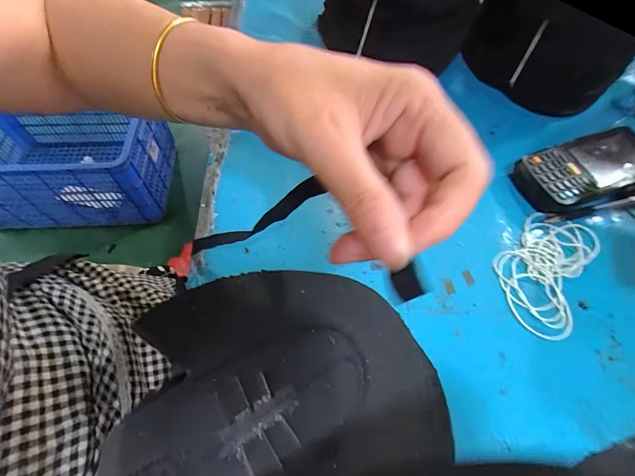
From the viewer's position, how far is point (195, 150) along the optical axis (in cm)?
121.5

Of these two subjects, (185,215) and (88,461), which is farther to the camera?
(185,215)

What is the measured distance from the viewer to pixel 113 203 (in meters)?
1.025

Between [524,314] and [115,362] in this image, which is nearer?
[524,314]

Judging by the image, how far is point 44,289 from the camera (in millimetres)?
315

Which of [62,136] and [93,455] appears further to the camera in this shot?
[62,136]

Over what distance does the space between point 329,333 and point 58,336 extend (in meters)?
0.230

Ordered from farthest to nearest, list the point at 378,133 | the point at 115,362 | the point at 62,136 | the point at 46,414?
1. the point at 62,136
2. the point at 115,362
3. the point at 46,414
4. the point at 378,133

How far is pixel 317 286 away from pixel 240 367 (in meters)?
0.074

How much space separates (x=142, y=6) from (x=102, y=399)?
30.3 cm

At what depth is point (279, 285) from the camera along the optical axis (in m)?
0.237

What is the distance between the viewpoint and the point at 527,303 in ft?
0.927

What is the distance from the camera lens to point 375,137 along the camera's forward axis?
0.448ft

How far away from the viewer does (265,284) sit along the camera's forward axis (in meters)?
0.238

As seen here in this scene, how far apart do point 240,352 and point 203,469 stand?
2.53 inches

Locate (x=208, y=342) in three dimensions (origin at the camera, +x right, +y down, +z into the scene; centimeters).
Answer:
(-7.3, 7.0, 22.0)

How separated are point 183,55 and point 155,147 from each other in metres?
1.029

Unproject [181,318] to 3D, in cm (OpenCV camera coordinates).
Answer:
(-9.5, 5.7, 23.0)

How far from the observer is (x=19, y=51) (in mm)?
223

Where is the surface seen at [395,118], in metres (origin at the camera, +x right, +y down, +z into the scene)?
(0.031, -0.048, 0.131)

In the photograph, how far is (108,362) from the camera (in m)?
0.302

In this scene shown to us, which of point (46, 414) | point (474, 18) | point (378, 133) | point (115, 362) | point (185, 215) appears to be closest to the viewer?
point (378, 133)

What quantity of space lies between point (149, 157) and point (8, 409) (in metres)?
0.963
